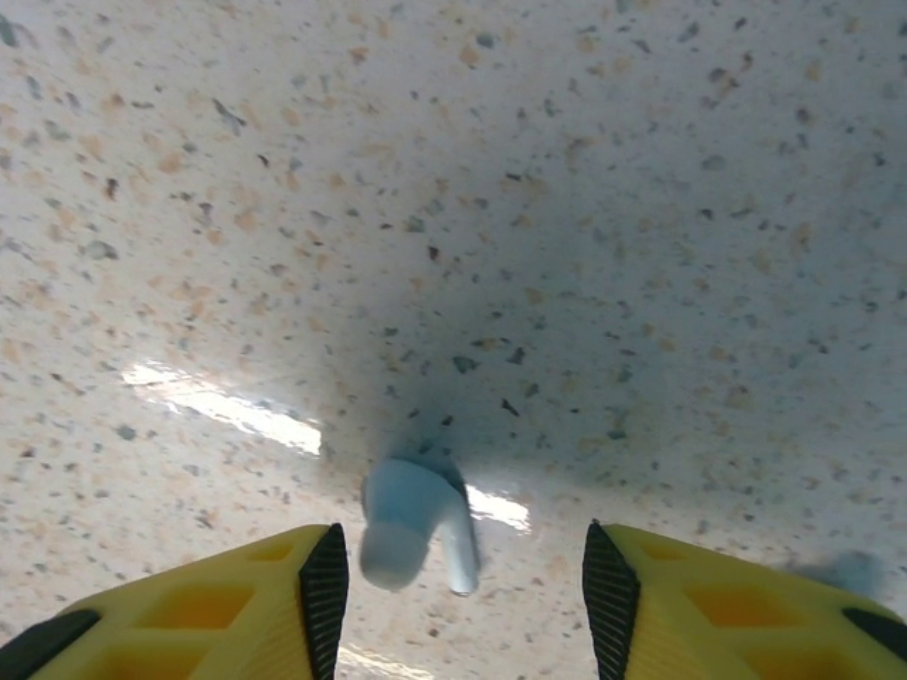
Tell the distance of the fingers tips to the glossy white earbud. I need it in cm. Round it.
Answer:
1
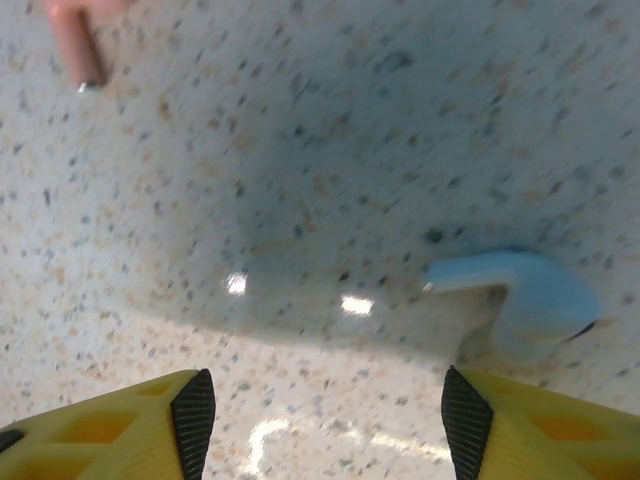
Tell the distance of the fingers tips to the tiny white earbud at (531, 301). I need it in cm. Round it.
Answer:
5
